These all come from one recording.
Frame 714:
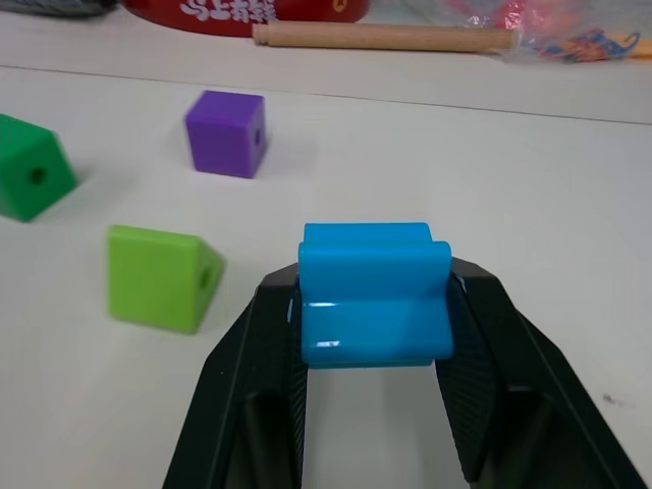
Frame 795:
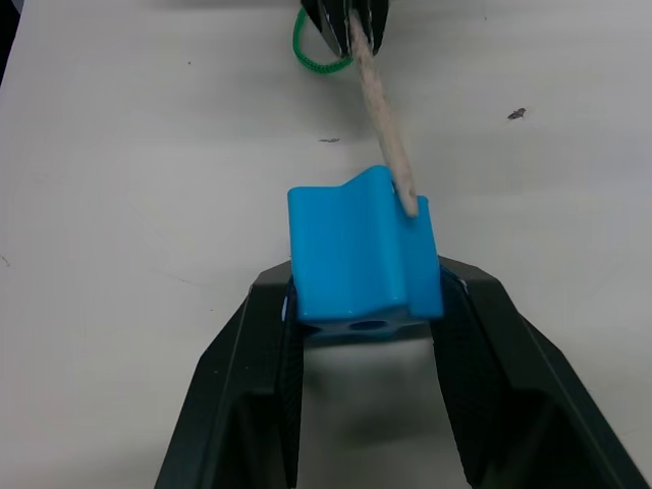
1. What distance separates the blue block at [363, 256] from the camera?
76 millimeters.
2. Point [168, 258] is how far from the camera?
102 millimeters.
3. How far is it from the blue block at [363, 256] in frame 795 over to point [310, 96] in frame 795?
72 millimeters.
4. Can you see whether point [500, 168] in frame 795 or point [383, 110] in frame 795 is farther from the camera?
Point [500, 168] in frame 795.
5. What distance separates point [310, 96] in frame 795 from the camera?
127 millimeters.
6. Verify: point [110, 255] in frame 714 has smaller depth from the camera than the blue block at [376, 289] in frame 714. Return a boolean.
False
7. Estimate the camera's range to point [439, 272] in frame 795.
81 millimeters.
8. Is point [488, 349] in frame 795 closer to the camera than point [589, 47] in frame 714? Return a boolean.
True
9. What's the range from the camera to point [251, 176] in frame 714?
192 millimeters.
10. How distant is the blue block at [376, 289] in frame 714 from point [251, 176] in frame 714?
129 millimeters.
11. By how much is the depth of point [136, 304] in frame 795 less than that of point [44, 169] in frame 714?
69 millimeters.
